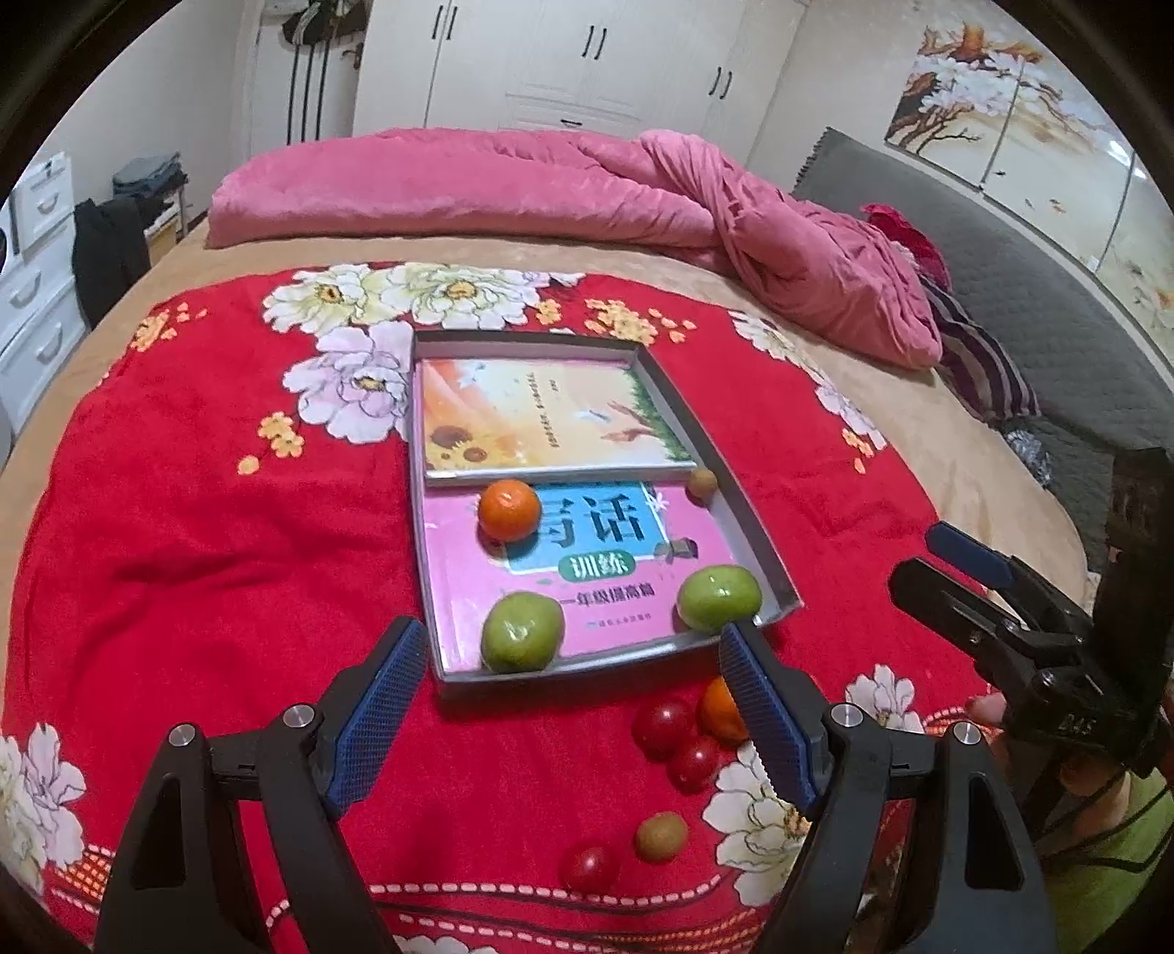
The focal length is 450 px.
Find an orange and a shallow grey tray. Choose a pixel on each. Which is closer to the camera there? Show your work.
Orange: at (507, 508), depth ≈ 26.4 cm
Shallow grey tray: at (752, 548), depth ≈ 31.2 cm
Compare the depths: 26.4 < 31.2
Answer: orange
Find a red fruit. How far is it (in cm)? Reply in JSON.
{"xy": [695, 763], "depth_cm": 20.7}
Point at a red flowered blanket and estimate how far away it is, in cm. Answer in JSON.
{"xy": [218, 551], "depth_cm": 21.6}
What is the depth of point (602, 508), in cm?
31.8
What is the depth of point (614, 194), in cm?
67.3
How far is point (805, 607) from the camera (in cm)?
30.1
